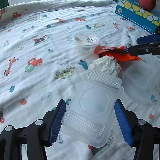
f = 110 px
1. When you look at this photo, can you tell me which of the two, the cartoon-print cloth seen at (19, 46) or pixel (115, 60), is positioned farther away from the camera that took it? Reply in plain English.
Out of the cartoon-print cloth seen at (19, 46) and pixel (115, 60), the one further from the camera is the cartoon-print cloth seen at (19, 46).
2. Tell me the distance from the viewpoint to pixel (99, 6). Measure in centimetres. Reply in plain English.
Pixel (99, 6) lies at roughly 47.2 centimeters from the camera.
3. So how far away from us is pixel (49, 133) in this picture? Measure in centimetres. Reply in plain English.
From the viewpoint of this photo, pixel (49, 133) is 6.7 centimeters away.
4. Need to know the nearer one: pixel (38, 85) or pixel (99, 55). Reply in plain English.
Between pixel (38, 85) and pixel (99, 55), the one that comes first in depth is pixel (38, 85).
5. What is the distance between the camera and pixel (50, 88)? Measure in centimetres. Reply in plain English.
From the lens, pixel (50, 88) is about 20.1 centimeters away.
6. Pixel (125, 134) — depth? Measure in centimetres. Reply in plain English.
In camera coordinates, pixel (125, 134) has a depth of 7.2 centimeters.
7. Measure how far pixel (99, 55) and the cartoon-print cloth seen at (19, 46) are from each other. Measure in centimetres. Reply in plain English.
The segment joining pixel (99, 55) and the cartoon-print cloth seen at (19, 46) has a length of 21.6 centimeters.
